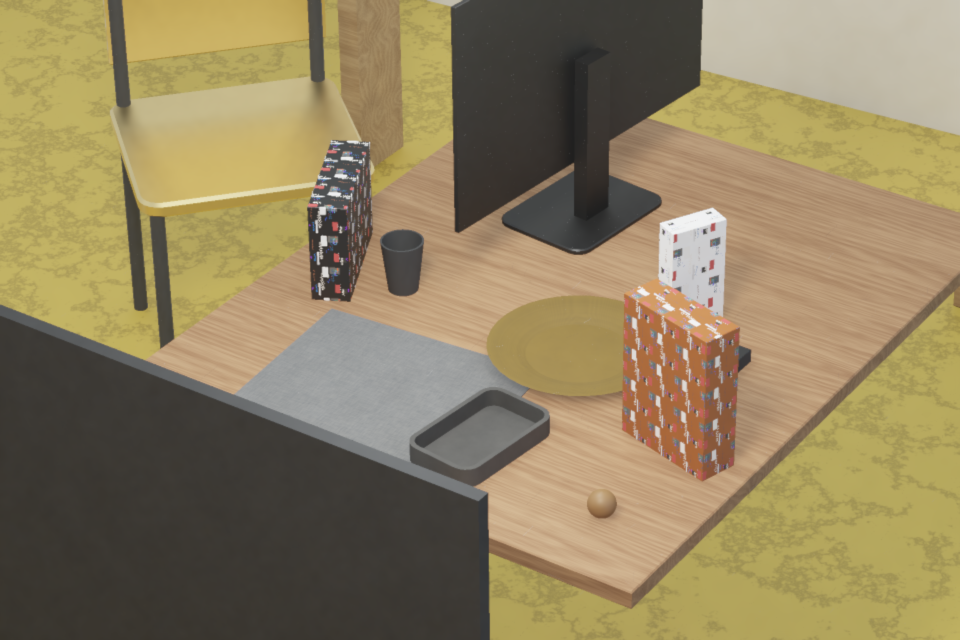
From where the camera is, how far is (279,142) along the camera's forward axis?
5550mm

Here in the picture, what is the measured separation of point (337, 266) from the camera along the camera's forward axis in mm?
4382

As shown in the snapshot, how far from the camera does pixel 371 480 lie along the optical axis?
135.75 inches

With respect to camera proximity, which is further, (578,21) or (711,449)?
(578,21)

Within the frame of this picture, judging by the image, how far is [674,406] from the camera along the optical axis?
4.003 metres

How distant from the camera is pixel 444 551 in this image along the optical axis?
343.2 cm

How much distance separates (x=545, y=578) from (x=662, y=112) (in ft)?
5.646

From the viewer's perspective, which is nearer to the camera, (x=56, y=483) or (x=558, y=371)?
(x=56, y=483)

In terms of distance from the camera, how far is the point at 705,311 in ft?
12.988

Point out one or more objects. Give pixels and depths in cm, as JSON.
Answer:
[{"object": "plate", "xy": [562, 345], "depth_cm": 429.6}, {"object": "tray", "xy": [480, 436], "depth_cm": 410.5}]

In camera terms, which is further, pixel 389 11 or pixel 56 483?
pixel 389 11

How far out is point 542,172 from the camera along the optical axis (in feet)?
14.743

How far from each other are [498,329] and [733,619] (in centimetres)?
98.9

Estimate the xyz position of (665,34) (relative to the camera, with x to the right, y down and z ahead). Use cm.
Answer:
(28.9, -44.5, 462.8)

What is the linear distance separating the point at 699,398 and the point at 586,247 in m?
0.621

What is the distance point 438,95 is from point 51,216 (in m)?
0.962

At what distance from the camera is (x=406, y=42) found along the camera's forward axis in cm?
689.8

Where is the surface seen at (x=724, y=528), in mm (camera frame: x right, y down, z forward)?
(435, 371, 5283)
